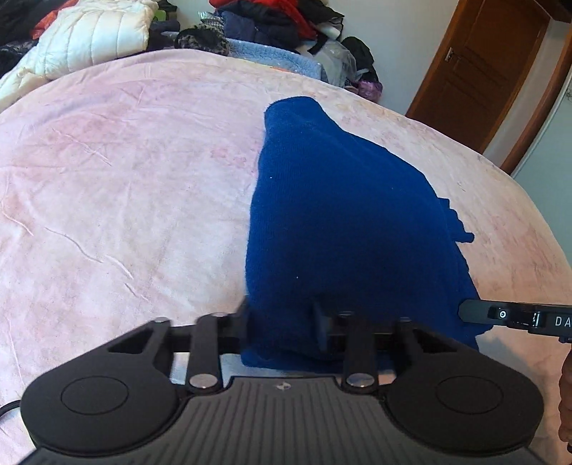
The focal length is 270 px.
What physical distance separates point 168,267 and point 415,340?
0.15 m

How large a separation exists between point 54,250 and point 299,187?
7.16 inches

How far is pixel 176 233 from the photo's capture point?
0.586 ft

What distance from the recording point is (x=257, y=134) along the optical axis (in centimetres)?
29.3

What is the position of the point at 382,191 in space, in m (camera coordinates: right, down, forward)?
(0.075, -0.032, 0.190)

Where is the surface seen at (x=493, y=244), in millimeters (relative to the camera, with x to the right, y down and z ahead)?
(324, 16, 317)

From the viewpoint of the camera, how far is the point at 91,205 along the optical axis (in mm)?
174

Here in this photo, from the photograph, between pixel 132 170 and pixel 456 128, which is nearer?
pixel 132 170

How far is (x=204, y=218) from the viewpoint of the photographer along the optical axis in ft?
0.63

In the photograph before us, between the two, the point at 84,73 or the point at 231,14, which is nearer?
the point at 84,73

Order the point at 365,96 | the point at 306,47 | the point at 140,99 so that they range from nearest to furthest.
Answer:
the point at 140,99 < the point at 306,47 < the point at 365,96

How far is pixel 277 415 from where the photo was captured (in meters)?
0.05

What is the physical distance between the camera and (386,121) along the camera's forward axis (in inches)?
19.10

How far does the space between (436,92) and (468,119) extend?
0.38 metres

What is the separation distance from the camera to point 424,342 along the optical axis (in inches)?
3.03

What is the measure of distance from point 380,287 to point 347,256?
2.7 cm

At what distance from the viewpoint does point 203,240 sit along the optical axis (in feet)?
0.59

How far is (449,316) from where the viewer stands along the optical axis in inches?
6.05

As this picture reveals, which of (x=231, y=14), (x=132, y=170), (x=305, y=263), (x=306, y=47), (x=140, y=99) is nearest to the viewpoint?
(x=305, y=263)

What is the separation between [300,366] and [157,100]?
356 mm

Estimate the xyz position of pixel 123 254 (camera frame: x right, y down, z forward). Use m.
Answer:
(-0.109, 0.013, 0.158)

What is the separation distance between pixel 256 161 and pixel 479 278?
0.29m

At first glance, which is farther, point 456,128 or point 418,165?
point 456,128
